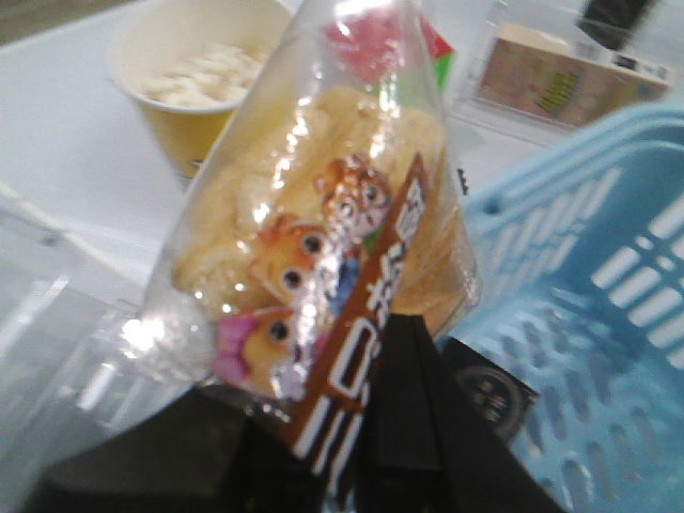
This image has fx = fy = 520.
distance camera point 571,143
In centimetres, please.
27.7 cm
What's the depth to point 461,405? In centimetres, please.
8.5 cm
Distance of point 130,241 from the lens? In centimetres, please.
46.1 cm
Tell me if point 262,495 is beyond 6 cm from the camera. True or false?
true
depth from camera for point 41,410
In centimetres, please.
38.8 cm
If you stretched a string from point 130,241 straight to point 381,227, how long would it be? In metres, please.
0.413 m
